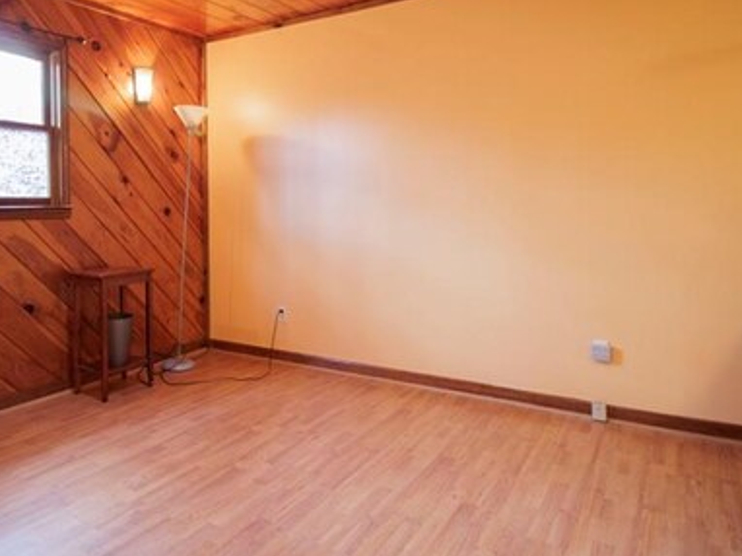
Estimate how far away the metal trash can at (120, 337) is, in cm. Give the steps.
Opposite edges: (120, 311), (120, 368)
True size: about 35.9 cm
Size in pixels = 368 - 311 = 57 px
Focal length: about 580 px
Depth = focal length * true size / size in pixels = 580 * 35.9 / 57 = 365.3 cm
